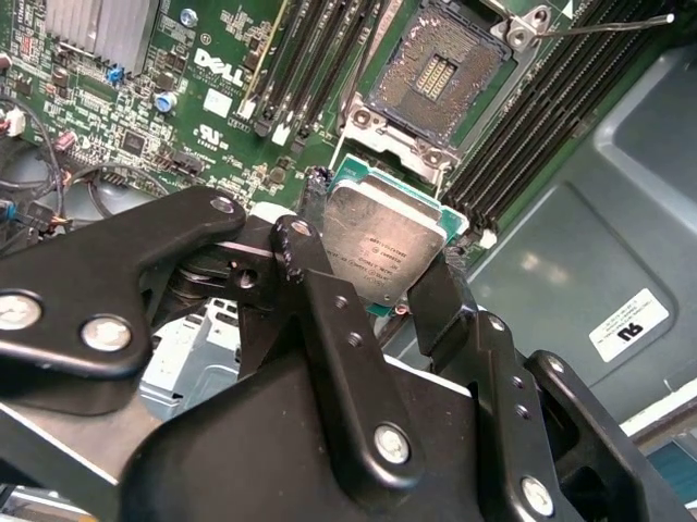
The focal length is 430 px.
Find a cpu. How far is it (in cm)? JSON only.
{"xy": [382, 244], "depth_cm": 14.9}
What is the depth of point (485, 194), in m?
0.26
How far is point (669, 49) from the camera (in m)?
0.21
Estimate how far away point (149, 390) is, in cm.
25.1
